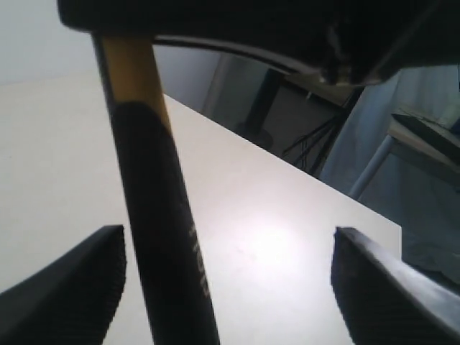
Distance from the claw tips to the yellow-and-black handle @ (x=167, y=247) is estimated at 40mm.
